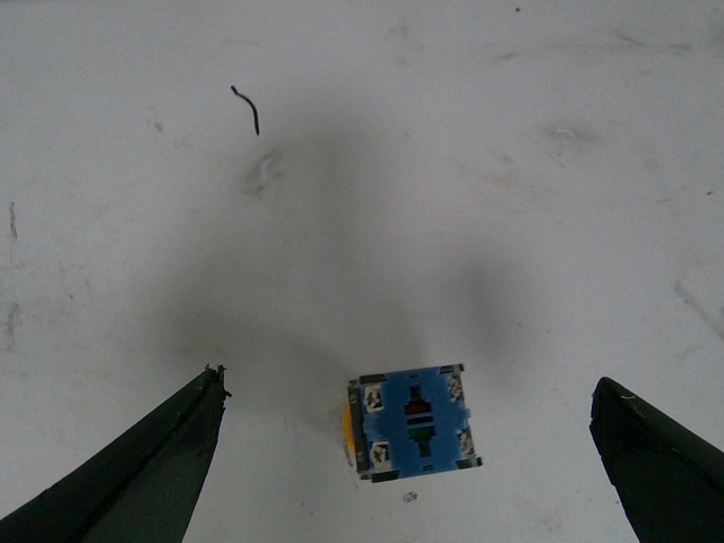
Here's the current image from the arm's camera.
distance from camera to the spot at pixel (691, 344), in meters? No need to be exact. roughly 0.22 meters
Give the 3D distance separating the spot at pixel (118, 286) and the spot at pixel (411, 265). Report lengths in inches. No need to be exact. roughly 5 inches
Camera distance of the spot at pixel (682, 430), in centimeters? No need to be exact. roughly 8 centimeters
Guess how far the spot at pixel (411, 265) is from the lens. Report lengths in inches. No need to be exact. roughly 9 inches
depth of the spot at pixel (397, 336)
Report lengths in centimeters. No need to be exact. roughly 20 centimeters
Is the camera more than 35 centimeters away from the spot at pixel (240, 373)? no
